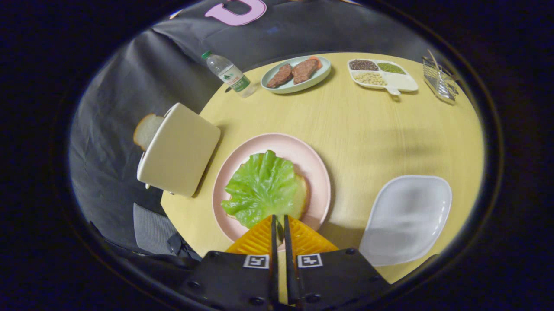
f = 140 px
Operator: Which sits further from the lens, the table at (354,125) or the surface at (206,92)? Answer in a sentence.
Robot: Of the surface at (206,92) and the table at (354,125), the one sitting further away is the surface at (206,92).
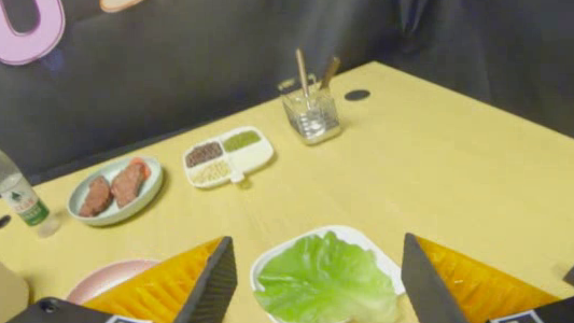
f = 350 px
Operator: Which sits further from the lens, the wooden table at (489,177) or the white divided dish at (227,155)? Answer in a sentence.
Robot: Of the white divided dish at (227,155) and the wooden table at (489,177), the one sitting further away is the white divided dish.
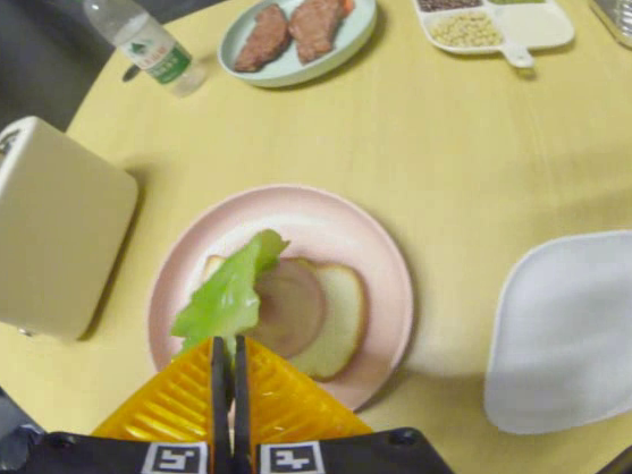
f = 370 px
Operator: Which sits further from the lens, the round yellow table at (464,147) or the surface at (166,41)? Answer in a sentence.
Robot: Of the surface at (166,41) and the round yellow table at (464,147), the one sitting further away is the surface at (166,41).
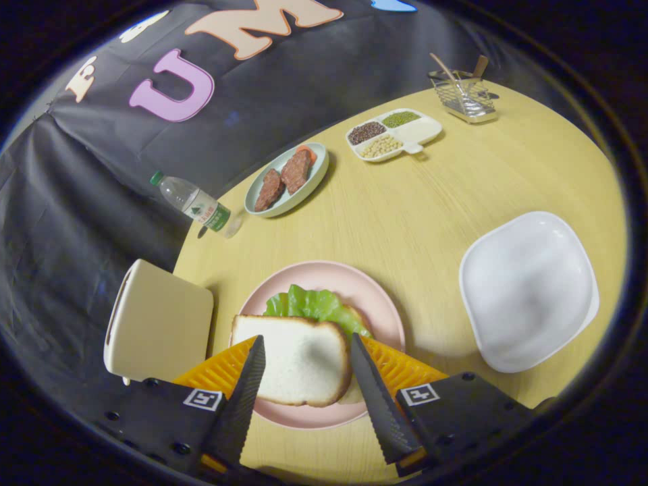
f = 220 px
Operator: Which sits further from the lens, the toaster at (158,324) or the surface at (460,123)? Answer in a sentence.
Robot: Of the surface at (460,123) and the toaster at (158,324), the one sitting further away is the surface at (460,123).
